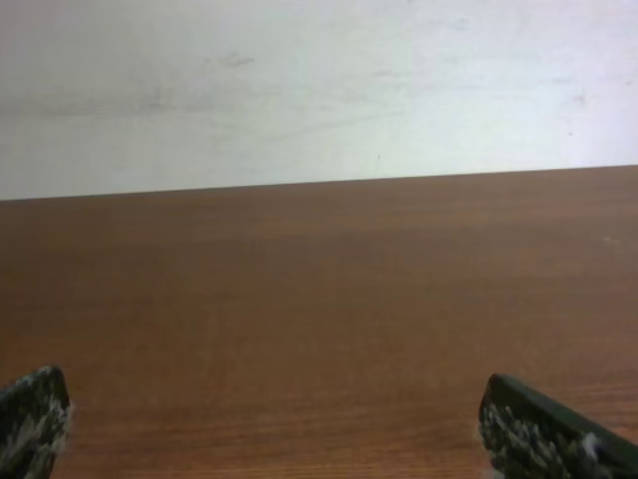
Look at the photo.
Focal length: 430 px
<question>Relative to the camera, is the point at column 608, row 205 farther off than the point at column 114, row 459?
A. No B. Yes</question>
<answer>B</answer>
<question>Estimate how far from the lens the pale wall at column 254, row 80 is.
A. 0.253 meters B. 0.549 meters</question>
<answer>B</answer>
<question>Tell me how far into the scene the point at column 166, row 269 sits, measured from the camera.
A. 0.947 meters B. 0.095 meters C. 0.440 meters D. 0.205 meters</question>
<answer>C</answer>
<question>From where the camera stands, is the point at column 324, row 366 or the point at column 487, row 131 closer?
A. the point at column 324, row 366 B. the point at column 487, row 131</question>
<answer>A</answer>
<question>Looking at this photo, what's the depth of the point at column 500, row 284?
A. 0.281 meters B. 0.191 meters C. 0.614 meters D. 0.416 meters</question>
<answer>D</answer>
